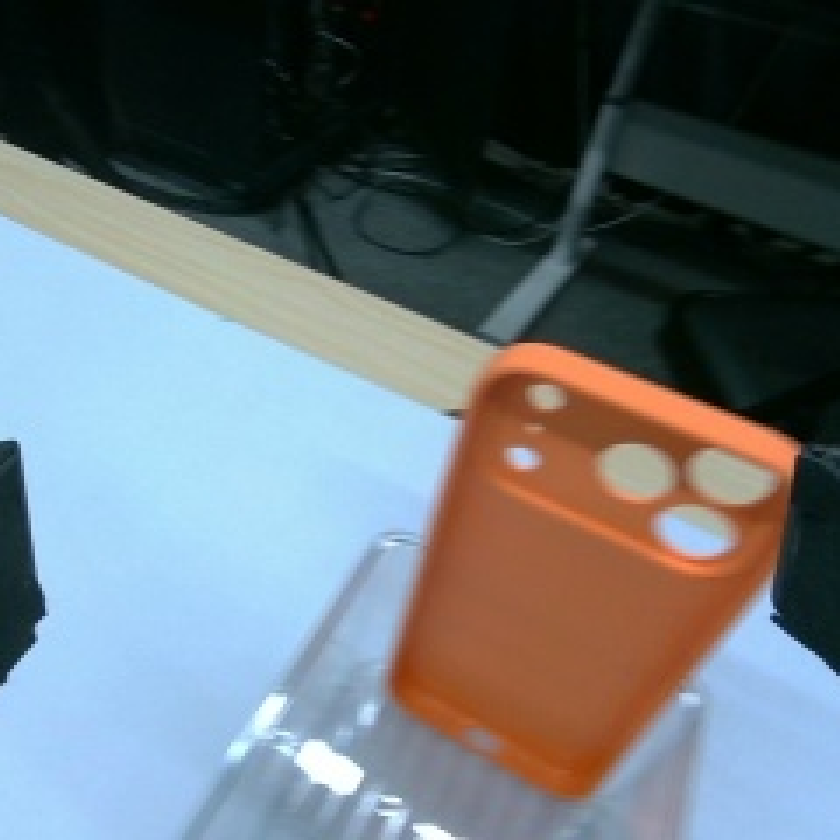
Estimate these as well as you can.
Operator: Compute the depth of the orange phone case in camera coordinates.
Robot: 0.189 m
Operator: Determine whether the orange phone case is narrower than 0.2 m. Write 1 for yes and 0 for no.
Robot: 1
